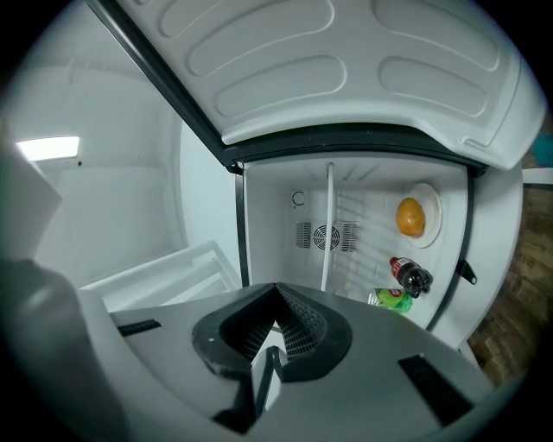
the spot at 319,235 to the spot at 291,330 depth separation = 32cm
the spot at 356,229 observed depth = 35cm
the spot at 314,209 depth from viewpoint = 39cm
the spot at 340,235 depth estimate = 37cm
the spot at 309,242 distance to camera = 41cm
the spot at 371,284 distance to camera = 34cm
